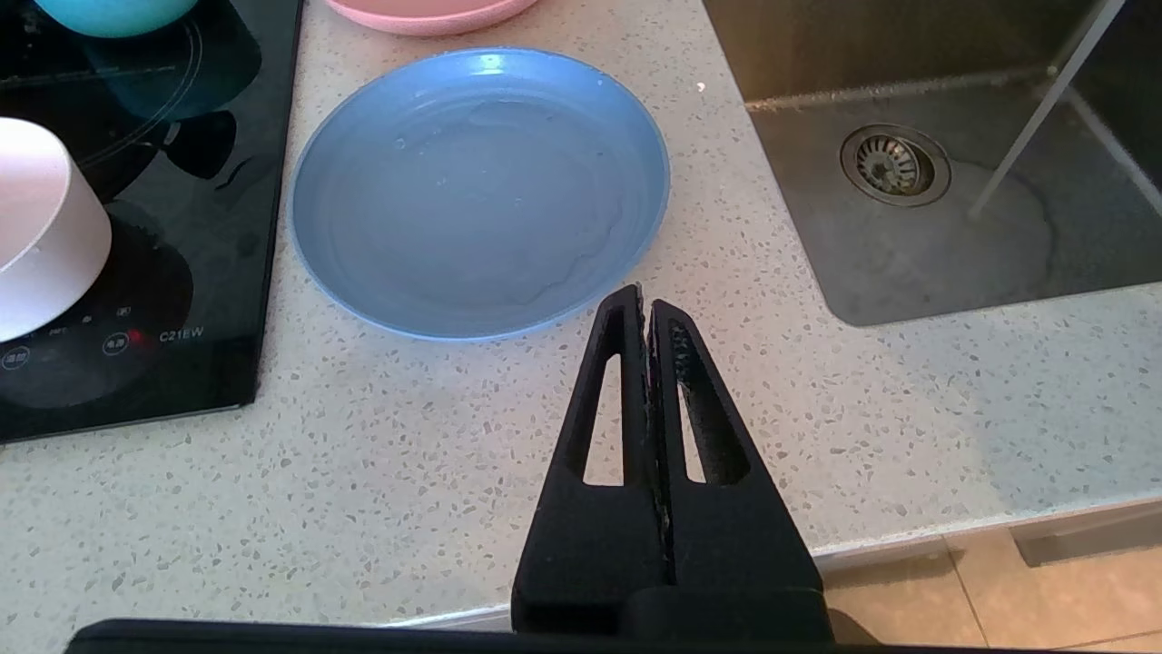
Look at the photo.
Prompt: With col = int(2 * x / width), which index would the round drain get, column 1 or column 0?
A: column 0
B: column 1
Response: B

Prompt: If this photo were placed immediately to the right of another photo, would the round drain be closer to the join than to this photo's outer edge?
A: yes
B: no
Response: B

